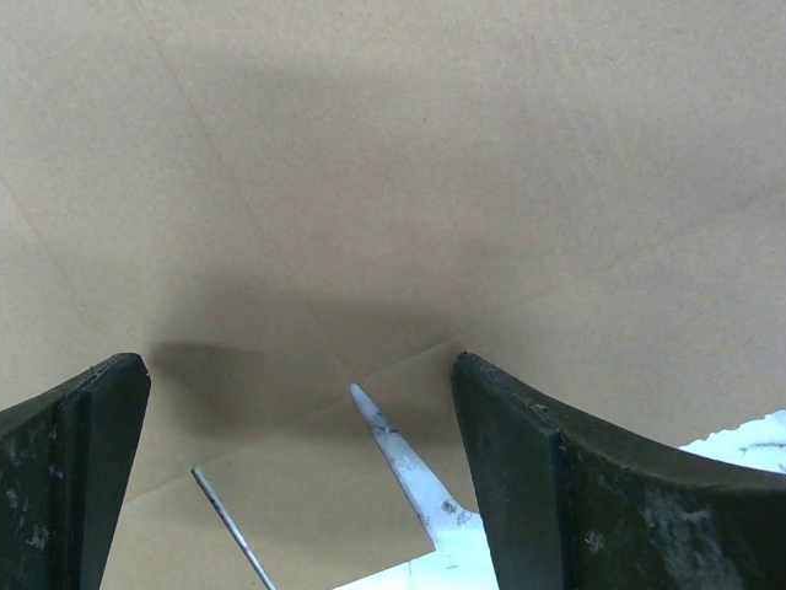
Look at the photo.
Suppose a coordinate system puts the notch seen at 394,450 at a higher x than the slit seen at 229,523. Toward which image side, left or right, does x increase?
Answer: right
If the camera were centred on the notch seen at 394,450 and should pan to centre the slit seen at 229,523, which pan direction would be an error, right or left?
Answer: right
